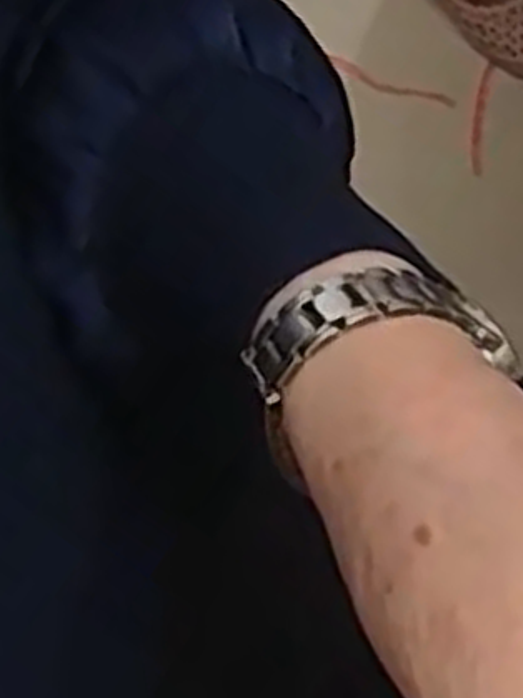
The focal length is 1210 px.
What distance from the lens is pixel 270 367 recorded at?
0.772ft

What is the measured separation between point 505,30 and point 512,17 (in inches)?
0.60

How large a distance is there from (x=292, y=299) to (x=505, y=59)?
94.6cm

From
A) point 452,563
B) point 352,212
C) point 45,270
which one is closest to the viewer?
point 452,563

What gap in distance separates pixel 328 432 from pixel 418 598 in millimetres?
35

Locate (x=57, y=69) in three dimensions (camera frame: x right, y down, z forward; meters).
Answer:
(-0.049, -0.067, 0.286)

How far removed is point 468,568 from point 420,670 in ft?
0.06

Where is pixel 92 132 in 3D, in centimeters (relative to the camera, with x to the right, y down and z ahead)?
(-4.0, -5.2, 28.4)

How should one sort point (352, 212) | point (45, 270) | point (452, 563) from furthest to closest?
point (45, 270) > point (352, 212) > point (452, 563)

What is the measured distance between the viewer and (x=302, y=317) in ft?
0.76

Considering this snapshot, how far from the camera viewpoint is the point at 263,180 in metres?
0.28

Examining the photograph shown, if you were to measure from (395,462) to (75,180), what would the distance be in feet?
0.40

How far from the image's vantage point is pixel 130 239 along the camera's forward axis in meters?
0.29

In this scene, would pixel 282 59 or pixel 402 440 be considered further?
pixel 282 59

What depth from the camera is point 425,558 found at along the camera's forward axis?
0.20 metres

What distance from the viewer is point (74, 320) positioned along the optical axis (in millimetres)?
315

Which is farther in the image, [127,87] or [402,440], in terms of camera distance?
[127,87]

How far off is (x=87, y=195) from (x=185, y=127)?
0.100 feet

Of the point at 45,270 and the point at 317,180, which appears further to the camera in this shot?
the point at 45,270

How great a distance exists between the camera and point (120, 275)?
29.6 centimetres

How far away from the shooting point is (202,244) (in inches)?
11.14

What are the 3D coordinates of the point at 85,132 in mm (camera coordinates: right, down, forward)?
(-42, -52, 285)

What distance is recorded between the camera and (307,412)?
225 millimetres
